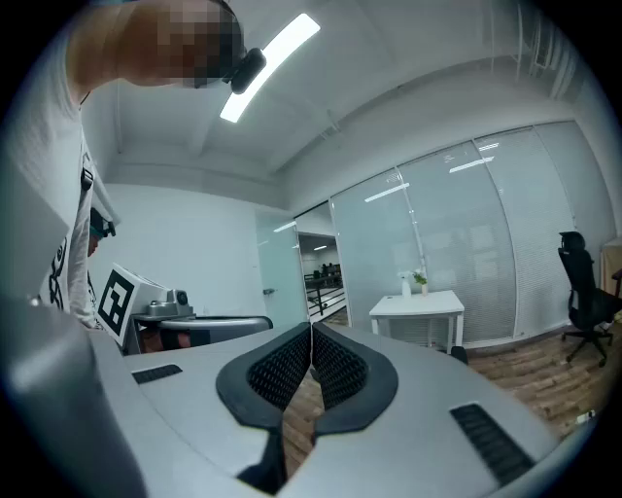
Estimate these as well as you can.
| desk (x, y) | (417, 310) |
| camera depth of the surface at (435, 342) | 4.0 feet |
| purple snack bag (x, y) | no purple snack bag visible |
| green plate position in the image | green plate not visible |
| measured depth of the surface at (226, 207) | 5.9 feet |
